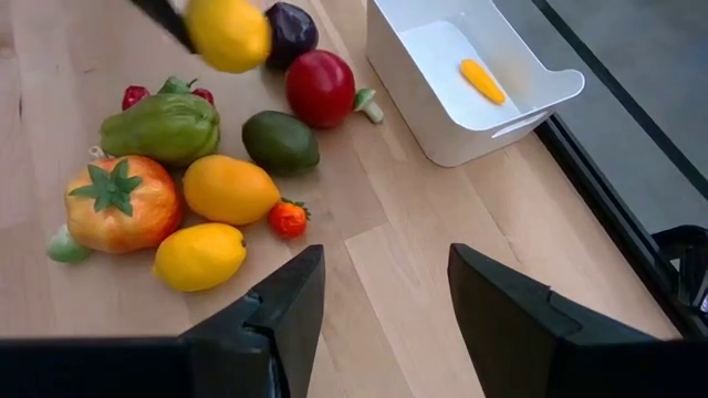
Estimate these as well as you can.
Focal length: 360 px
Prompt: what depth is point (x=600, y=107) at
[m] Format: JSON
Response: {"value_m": 1.458}

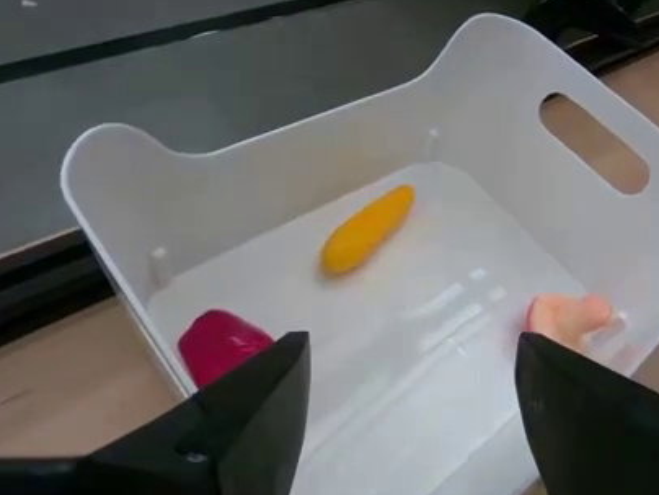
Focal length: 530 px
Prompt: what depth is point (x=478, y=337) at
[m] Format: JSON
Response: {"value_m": 0.223}

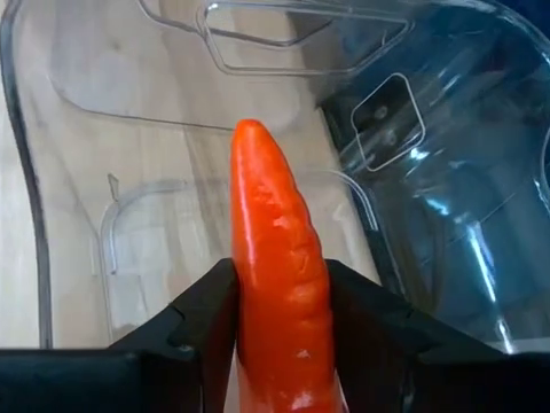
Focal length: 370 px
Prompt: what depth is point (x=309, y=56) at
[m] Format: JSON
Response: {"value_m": 0.260}

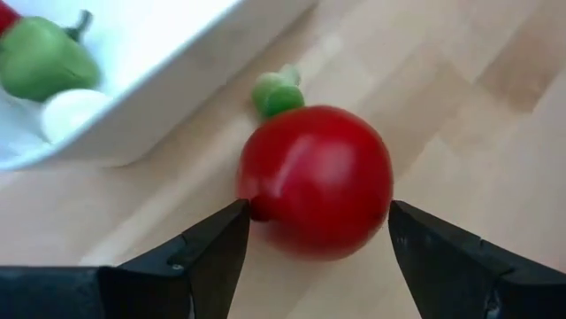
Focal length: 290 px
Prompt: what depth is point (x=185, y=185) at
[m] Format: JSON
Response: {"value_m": 0.148}

